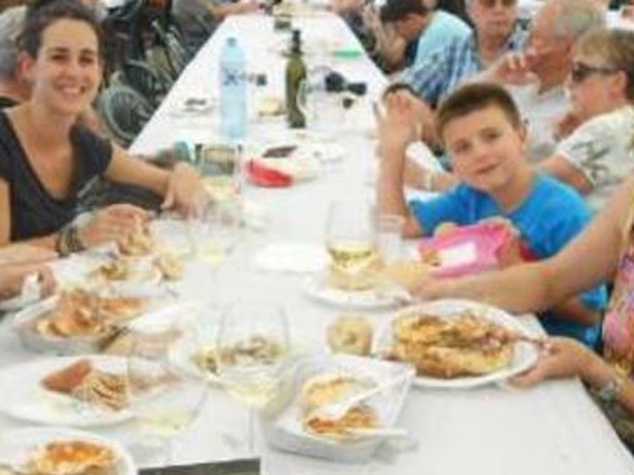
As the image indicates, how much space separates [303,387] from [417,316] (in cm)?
45

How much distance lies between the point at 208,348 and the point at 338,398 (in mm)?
276

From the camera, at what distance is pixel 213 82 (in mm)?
5719

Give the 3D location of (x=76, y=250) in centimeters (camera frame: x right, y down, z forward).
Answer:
(-57, 3, 264)

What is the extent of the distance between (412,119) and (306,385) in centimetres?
163

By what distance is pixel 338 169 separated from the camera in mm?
3736

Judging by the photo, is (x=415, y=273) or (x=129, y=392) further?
(x=415, y=273)

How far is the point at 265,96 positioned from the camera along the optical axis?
5.23 meters

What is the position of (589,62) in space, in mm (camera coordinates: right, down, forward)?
(879, -562, 3733)

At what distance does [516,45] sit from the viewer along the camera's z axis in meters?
5.61

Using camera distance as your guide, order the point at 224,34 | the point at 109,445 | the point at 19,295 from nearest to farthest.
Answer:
the point at 109,445 < the point at 19,295 < the point at 224,34

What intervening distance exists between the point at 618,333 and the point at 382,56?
6279mm

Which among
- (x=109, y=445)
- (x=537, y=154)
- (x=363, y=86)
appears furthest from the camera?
(x=363, y=86)

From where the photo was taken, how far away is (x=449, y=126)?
2941mm

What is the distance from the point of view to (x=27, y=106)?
306 centimetres

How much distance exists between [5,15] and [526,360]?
314cm

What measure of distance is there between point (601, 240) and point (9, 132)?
5.03ft

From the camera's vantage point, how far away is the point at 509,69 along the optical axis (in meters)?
4.79

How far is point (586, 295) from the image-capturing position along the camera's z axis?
2845mm

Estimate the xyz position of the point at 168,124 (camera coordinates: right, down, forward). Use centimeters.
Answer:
(-60, -45, 453)

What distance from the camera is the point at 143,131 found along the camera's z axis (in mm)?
4471

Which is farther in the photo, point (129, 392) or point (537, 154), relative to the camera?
point (537, 154)
